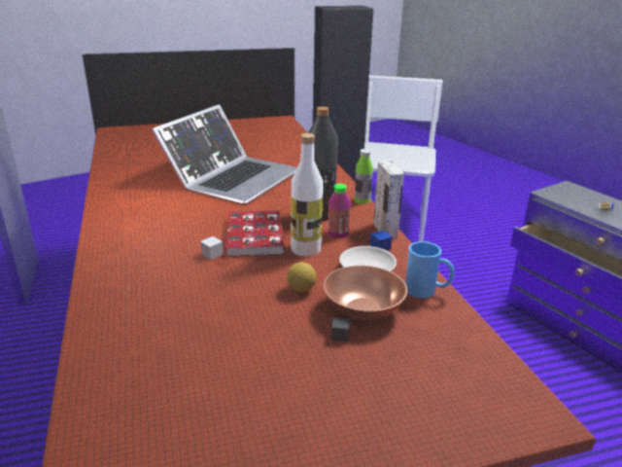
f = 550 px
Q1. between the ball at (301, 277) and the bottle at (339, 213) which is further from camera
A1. The bottle

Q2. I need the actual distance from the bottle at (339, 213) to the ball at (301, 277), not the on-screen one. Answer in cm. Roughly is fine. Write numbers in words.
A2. Thirty centimetres

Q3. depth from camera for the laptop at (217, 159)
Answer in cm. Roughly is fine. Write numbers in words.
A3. One hundred eighty-eight centimetres

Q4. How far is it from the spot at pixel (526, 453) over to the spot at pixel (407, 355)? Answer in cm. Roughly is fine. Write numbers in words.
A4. Twenty-seven centimetres

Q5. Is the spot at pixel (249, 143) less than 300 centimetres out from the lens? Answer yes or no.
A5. Yes

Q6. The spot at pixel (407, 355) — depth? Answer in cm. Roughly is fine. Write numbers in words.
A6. One hundred six centimetres

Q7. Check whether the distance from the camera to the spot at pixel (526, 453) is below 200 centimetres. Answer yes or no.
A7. Yes

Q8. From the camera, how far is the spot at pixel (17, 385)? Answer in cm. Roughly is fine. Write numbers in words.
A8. Two hundred ten centimetres

